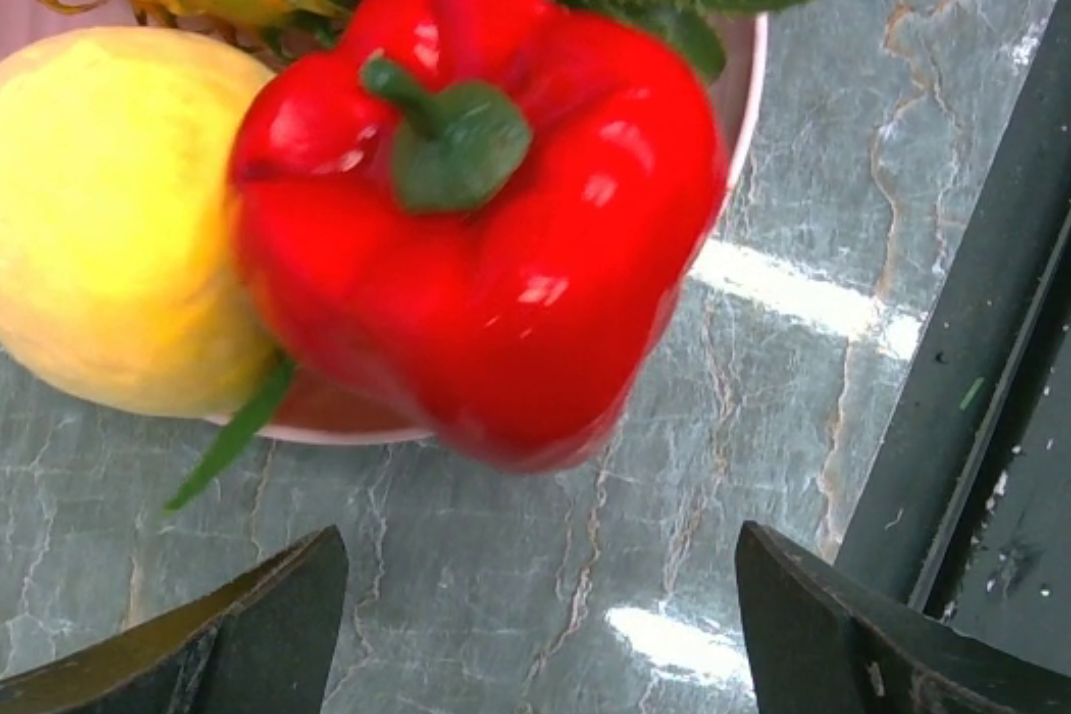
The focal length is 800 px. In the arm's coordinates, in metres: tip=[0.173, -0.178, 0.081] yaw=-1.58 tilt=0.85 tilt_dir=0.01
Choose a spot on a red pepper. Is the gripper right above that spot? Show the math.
Red pepper: pixel (480, 188)
Spot straight below the gripper: (548, 508)
Error right in the picture ≈ -0.008 m
Error up in the picture ≈ 0.055 m
Picture right, in the arm's axes = (cos(yaw), sin(yaw)) = (cos(-1.58), sin(-1.58)) = (-0.009, -1.000)
Picture up, in the arm's axes = (-sin(yaw), cos(yaw)) = (1.000, -0.009)
Move = error right × picture right + error up × picture up = -0.008 × (-0.009, -1.000) + 0.055 × (1.000, -0.009) = (0.055, 0.008) m
Goal = tip + move = (0.173, -0.178) + (0.055, 0.008) = (0.228, -0.170) m
Length of the move = √(0.055² + 0.008²) = 0.056 m
Lined up (within 0.02 m)? 0.056 ≥ 0.02, so no
